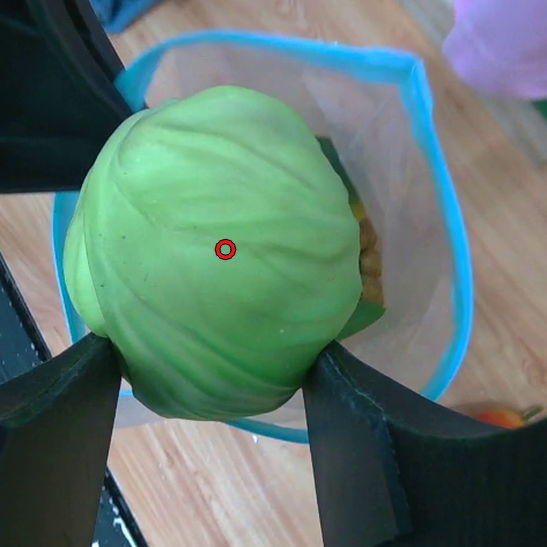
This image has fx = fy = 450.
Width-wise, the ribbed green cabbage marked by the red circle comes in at 7.8 cm.
